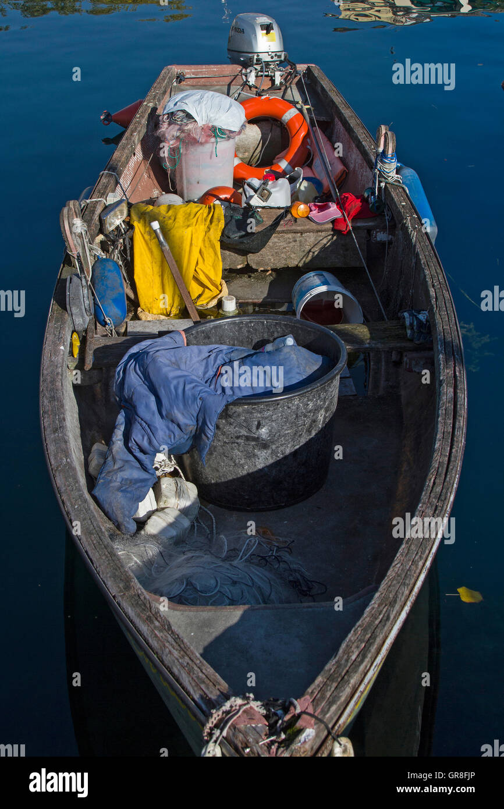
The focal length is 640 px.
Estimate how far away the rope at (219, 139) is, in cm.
631.6
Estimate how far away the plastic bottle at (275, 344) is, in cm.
367.0
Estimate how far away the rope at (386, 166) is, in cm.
580.5
